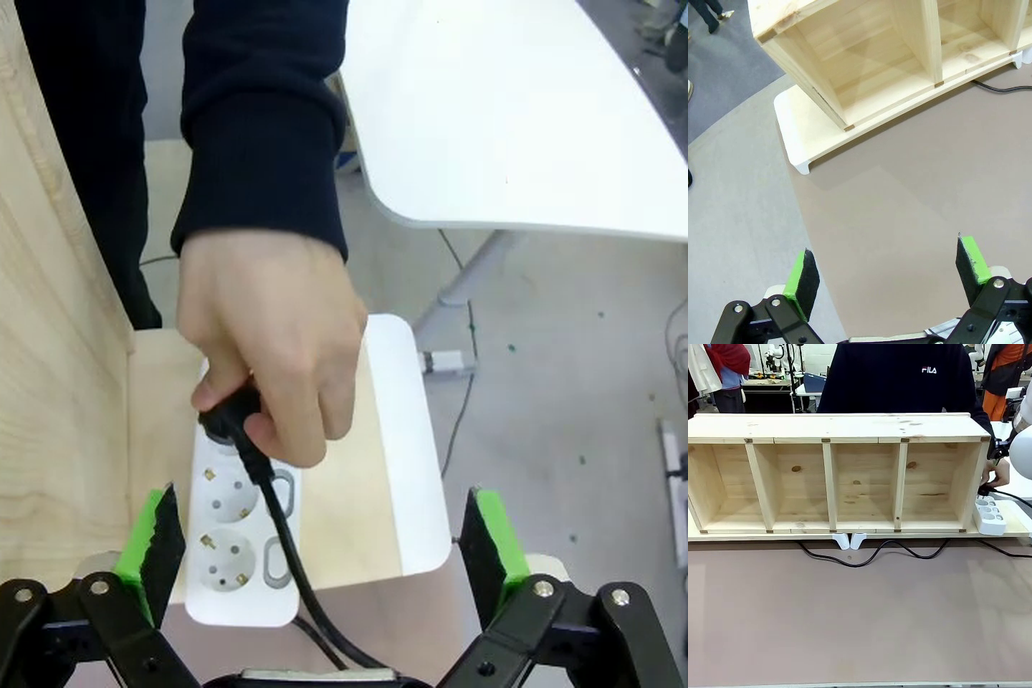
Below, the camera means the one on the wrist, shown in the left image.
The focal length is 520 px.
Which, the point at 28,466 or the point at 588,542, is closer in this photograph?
the point at 28,466

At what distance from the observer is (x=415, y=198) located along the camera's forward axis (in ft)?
1.75

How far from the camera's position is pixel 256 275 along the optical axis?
0.658 feet

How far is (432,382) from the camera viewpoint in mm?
1439

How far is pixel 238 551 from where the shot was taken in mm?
287

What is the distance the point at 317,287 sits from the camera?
211 millimetres

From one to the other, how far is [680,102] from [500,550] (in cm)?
324.6

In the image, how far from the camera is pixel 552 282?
1671 millimetres

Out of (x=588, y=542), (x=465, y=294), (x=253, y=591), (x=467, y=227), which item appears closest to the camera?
(x=253, y=591)

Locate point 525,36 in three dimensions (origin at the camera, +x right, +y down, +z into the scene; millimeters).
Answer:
(315, -516, 735)

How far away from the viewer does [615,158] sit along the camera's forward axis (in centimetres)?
65.5

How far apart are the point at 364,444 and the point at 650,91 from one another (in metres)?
2.95

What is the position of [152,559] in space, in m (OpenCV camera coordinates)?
(-0.043, 0.050, 0.106)

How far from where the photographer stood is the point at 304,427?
210 millimetres

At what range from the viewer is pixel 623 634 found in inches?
2.89

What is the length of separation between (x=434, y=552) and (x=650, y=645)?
0.953ft

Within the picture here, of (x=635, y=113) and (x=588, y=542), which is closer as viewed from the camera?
(x=635, y=113)

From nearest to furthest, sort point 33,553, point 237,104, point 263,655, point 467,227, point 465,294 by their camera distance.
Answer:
point 33,553 → point 237,104 → point 263,655 → point 467,227 → point 465,294

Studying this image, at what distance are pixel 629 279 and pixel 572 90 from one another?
1.32 metres

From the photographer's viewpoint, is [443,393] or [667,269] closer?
[443,393]

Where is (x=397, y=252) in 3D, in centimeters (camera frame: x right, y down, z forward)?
(16.6, -28.2, 156.6)

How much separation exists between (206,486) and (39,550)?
0.15m

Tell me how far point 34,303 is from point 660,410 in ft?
6.24
